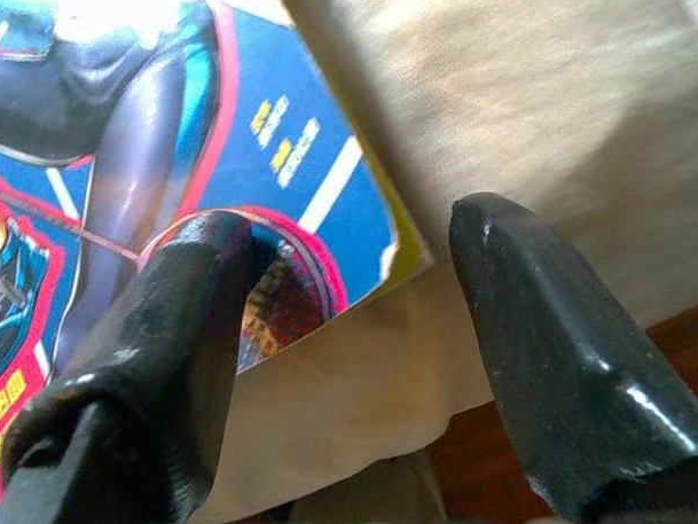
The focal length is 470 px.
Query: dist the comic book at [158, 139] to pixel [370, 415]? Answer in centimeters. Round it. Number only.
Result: 9
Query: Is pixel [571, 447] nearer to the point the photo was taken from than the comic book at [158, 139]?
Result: Yep
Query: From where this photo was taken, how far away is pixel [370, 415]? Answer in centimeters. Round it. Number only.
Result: 13
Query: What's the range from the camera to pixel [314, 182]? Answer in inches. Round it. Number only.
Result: 4
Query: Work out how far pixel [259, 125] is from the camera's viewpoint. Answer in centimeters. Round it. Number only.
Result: 10
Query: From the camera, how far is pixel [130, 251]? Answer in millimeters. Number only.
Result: 116
